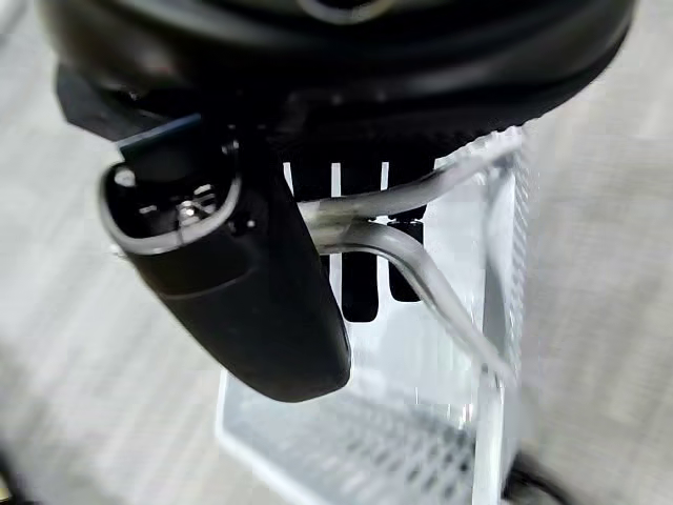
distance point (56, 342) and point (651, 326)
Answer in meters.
1.422 m
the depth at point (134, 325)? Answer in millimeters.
876 mm
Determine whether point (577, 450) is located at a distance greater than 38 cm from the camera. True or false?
true
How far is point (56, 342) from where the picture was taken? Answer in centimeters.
96.2 cm
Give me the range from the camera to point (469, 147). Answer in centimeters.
14.4 cm
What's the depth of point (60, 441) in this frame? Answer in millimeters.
855 mm
